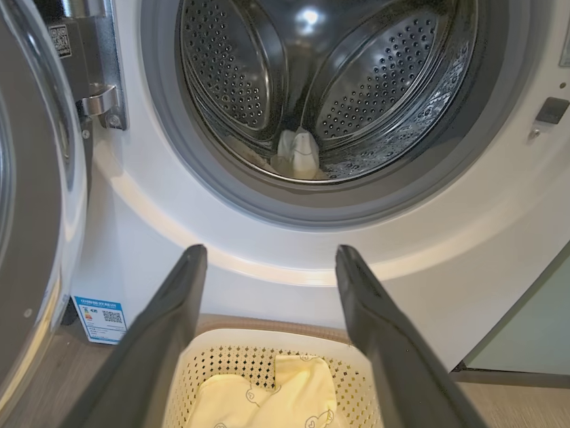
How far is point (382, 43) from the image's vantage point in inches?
22.70

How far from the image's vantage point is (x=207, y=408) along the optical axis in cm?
45.0

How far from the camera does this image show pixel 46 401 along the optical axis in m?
0.478

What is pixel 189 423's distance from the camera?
43.6 cm

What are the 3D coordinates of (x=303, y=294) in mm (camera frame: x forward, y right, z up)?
(433, 24, -104)

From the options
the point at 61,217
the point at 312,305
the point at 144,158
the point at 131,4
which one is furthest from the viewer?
the point at 312,305

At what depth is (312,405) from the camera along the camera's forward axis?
46.2 cm

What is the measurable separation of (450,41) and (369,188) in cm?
36.0

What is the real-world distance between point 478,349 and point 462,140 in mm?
354

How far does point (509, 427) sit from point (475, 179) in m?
0.480

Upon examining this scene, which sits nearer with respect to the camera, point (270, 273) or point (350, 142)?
point (270, 273)

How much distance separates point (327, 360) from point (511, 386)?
394mm

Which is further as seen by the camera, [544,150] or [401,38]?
[401,38]

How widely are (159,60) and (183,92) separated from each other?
34 millimetres

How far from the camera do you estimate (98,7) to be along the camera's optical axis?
24.7cm

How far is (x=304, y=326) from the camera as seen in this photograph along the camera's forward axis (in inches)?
18.47

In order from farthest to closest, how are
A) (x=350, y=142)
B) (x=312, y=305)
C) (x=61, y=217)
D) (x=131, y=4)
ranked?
(x=350, y=142)
(x=312, y=305)
(x=131, y=4)
(x=61, y=217)

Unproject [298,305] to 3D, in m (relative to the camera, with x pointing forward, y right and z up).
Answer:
(0.447, 0.018, -0.122)

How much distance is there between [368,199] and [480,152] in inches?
4.61

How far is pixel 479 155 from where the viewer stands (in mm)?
332

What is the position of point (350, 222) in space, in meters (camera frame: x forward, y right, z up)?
(0.385, 0.075, -0.010)

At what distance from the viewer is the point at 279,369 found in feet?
1.615
